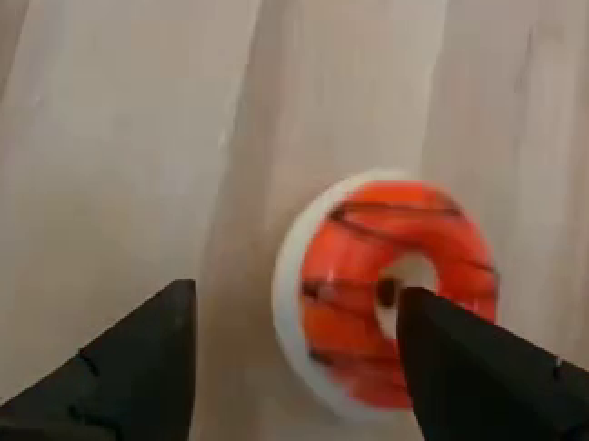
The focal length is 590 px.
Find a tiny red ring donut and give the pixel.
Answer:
[384, 284]

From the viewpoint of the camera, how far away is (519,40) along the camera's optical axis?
0.167 m

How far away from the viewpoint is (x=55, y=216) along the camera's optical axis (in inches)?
4.51

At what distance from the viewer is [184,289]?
0.334 feet

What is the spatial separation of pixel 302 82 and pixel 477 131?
53mm

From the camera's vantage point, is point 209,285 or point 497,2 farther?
point 497,2

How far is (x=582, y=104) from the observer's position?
17.8cm

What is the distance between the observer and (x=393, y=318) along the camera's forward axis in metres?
0.126

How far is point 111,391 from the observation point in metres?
0.064

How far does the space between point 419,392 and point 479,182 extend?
7.9cm

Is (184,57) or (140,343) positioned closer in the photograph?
(140,343)

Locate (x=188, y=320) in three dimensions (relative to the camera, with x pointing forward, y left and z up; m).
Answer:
(0.091, 0.017, -0.016)

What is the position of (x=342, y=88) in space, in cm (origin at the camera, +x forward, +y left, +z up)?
(14.3, -1.1, 3.2)

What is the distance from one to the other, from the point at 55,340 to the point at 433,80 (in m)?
0.111

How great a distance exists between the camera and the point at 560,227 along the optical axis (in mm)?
174

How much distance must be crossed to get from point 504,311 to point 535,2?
0.286ft

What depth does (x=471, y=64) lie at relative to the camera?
0.525ft

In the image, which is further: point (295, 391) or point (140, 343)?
point (295, 391)
